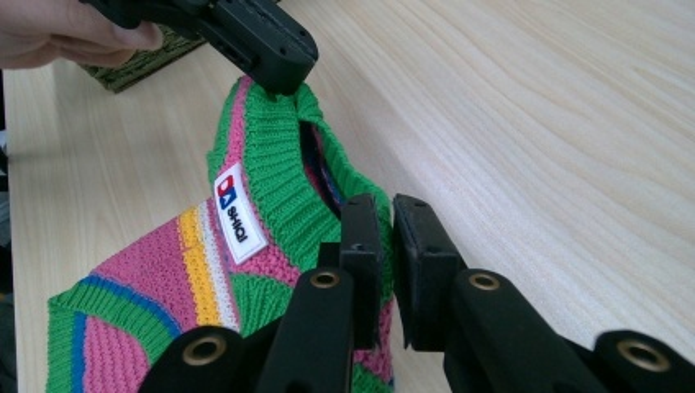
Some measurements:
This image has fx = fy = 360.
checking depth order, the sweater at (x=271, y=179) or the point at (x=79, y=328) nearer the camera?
the sweater at (x=271, y=179)
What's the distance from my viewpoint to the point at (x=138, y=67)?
about 31.6 centimetres
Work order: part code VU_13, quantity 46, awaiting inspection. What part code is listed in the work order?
The part code listed is VU_13.
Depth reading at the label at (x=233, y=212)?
about 13.2 centimetres
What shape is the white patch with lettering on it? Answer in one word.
Rectangular
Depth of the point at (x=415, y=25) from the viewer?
about 27.5 centimetres
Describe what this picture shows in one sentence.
Black gripper jaws hold the edge of a colorful striped knit garment on a light wood-grain surface, with a hand and another black gripper part at the top left.
